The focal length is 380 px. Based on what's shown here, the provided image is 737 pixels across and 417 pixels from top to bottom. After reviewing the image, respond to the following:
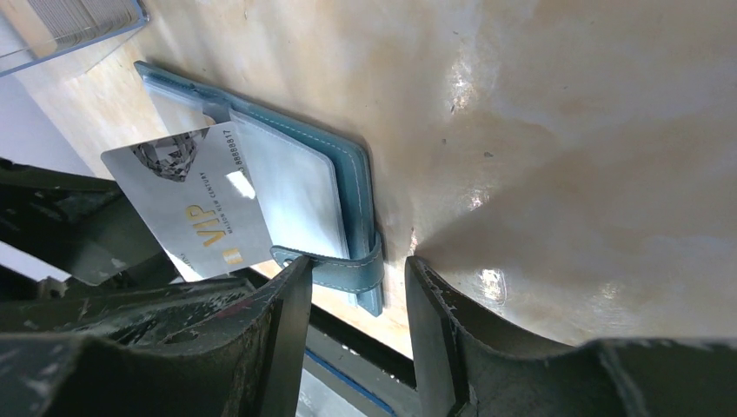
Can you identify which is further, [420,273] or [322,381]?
[322,381]

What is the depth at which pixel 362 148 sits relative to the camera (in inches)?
4.98

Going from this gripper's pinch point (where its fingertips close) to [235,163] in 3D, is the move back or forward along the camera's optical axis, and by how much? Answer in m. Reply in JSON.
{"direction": "forward", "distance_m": 0.019}

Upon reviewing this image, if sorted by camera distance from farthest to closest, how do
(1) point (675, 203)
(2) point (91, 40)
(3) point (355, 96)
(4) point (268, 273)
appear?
(4) point (268, 273)
(2) point (91, 40)
(3) point (355, 96)
(1) point (675, 203)

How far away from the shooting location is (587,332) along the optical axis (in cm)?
11.0

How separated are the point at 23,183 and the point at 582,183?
19.0 cm

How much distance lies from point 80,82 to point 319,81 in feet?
1.061

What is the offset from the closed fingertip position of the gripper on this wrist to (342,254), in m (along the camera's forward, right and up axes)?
(0.011, -0.007, 0.002)

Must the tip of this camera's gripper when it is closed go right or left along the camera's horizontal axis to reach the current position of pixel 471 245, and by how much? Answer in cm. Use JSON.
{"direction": "right", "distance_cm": 3.7}

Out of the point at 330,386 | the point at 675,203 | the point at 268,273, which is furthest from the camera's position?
the point at 330,386

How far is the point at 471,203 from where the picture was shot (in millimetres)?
110

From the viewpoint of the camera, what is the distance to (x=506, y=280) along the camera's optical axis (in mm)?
120

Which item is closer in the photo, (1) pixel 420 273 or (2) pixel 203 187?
(1) pixel 420 273

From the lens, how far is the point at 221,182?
0.171 meters

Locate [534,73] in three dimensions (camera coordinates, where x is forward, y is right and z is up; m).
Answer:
(0.076, 0.034, 0.028)

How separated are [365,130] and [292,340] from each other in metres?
0.067

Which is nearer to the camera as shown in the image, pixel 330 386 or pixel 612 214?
pixel 612 214

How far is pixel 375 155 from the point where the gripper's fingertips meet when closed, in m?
0.046

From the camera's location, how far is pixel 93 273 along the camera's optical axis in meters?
0.177

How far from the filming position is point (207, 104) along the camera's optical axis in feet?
0.537

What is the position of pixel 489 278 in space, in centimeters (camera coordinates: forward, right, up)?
(12.5, 4.0, -2.2)

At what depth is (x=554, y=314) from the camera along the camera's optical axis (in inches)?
4.51

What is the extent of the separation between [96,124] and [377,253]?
1.294ft

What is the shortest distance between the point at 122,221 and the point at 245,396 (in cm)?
13.8

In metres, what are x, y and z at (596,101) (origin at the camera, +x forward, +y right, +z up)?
(0.072, 0.044, 0.021)

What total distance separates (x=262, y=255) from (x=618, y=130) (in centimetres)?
17.8

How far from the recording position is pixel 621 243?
0.282 feet
